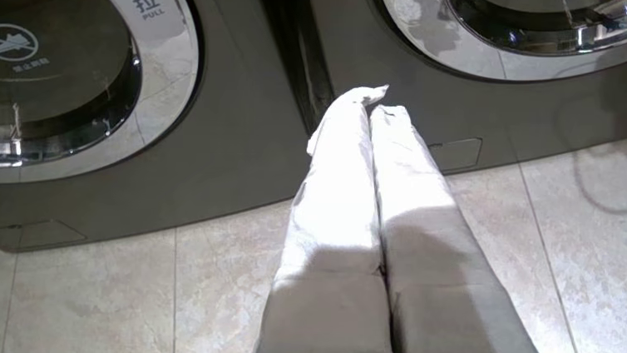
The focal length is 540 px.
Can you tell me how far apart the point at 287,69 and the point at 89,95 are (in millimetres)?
260

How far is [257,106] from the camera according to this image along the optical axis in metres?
0.78

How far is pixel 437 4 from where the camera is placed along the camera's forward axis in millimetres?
593

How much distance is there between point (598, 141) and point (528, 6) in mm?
464

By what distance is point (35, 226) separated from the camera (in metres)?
1.02

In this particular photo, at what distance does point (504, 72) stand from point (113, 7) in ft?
1.62

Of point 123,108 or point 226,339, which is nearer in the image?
point 123,108

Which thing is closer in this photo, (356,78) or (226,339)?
(356,78)

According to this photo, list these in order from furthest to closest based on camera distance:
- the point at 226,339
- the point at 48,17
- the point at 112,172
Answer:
the point at 226,339
the point at 112,172
the point at 48,17

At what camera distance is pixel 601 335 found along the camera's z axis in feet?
2.90

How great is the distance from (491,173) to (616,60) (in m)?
0.35

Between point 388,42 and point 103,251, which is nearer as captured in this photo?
point 388,42

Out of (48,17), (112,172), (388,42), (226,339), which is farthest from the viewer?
(226,339)

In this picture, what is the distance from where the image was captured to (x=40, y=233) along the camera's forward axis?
1.05 meters

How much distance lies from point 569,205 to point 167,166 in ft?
2.34

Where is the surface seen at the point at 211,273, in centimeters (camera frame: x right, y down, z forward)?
(-19.9, 18.6, 106.6)

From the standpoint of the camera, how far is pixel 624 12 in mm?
647

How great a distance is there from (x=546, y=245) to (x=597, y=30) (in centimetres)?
42.2

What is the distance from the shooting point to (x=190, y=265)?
42.65 inches

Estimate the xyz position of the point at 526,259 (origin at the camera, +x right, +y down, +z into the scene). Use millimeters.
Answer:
(375, 144, 958)

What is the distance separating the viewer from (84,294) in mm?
1101

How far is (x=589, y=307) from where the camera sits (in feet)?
2.97

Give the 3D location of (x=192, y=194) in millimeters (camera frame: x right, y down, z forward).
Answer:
(-220, 30, 986)
